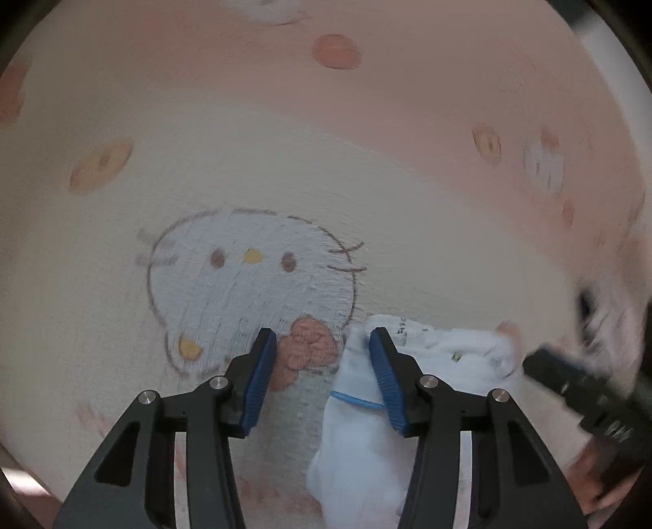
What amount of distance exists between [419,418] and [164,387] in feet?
0.374

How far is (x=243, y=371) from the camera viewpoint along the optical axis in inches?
3.05

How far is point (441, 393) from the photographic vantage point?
6.4 cm

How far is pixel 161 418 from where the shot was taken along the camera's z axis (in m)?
0.053

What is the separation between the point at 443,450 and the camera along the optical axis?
0.143ft

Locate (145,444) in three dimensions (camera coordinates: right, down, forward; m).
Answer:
(-0.046, 0.045, 0.040)

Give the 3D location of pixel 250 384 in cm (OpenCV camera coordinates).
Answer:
(-2.3, 3.5, 7.1)

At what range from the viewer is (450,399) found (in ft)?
0.200

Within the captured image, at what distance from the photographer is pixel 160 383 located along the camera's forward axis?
0.318 feet

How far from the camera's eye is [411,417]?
6.1 centimetres

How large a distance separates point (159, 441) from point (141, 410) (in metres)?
0.012

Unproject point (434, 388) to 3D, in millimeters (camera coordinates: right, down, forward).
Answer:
(35, 36, 67)

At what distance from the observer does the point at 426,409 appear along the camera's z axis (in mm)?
62

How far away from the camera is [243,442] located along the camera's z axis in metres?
0.100

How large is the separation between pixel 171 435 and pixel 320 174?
156 millimetres
